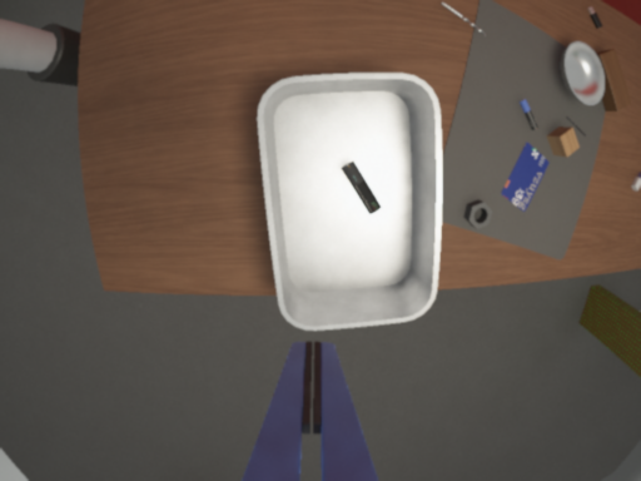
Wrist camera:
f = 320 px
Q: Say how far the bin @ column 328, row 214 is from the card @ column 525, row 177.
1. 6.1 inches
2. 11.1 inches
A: 2
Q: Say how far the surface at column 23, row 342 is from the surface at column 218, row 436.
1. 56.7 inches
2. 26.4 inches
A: 1
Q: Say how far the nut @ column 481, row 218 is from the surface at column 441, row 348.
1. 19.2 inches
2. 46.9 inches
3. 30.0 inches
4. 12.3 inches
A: 2
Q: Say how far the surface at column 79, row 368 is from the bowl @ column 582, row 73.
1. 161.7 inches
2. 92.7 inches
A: 2
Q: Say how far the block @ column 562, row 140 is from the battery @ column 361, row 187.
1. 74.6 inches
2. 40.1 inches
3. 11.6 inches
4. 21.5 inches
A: 3
